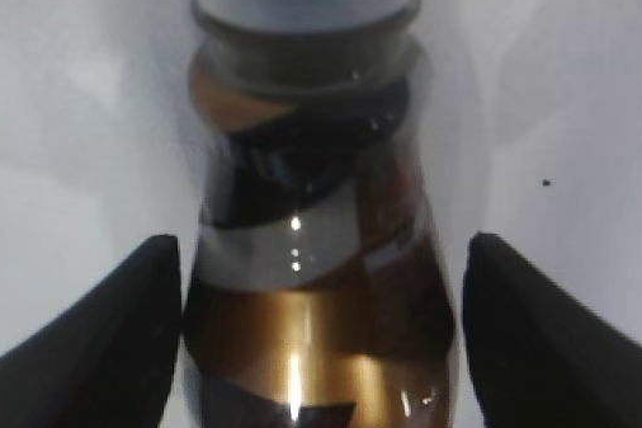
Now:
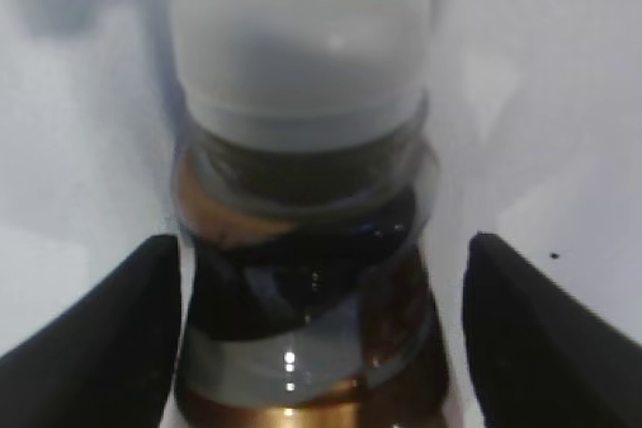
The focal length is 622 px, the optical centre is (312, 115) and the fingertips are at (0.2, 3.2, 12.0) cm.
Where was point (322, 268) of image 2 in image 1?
[322, 149]
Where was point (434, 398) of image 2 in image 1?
[425, 291]
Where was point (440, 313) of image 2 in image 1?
[437, 227]
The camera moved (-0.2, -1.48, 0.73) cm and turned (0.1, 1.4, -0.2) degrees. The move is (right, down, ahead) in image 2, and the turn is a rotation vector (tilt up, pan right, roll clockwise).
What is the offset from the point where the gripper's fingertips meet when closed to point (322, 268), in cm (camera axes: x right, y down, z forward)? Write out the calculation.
In image 1: (322, 149)
Lens distortion: small
Without the rotation = (322, 149) rotated by (-0.1, -1.4, 0.2) degrees = (307, 150)
Parallax in y = 150 - 268 = -118 px
Pixels from centre = 150 - 115 = 35 px
Depth = (focal length * move down - pixels from centre * move ahead) / parallax = (622 * (-1.48) - 35 * 0.73) / (-118) = (-920.56 - 25.55) / (-118) = -946.11 / (-118) = 8.0 cm
Right of the camera = (x - centre x) * depth / focal length = (322 - 312) * 8.0 / 622 = 0.1 cm
Down from the camera = (y - centre y) * depth / focal length = (268 - 115) * 8.0 / 622 = 2.0 cm
Offset = (right, down, depth) - fingertips = (0.1, 2.0, 8.0) - (0.2, 3.2, 12.0) = (-0.1, -1.2, -4.0) cm
If I closed now, would that point be between the fingertips? no
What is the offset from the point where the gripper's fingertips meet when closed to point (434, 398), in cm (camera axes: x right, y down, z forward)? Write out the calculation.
In image 1: (425, 291)
Lens distortion: small
Without the rotation = (425, 291) rotated by (-0.1, -1.4, 0.2) degrees = (409, 292)
Parallax in y = 292 - 398 = -106 px
Pixels from centre = 292 - 115 = 177 px
Depth = (focal length * move down - pixels from centre * move ahead) / parallax = (622 * (-1.48) - 177 * 0.73) / (-106) = (-920.56 - 129.21) / (-106) = -1049.77 / (-106) = 9.9 cm
Right of the camera = (x - centre x) * depth / focal length = (434 - 312) * 9.9 / 622 = 1.9 cm
Down from the camera = (y - centre y) * depth / focal length = (398 - 115) * 9.9 / 622 = 4.5 cm
Offset = (right, down, depth) - fingertips = (1.9, 4.5, 9.9) - (0.2, 3.2, 12.0) = (1.7, 1.3, -2.1) cm
If I closed now, would that point be between the fingertips? yes
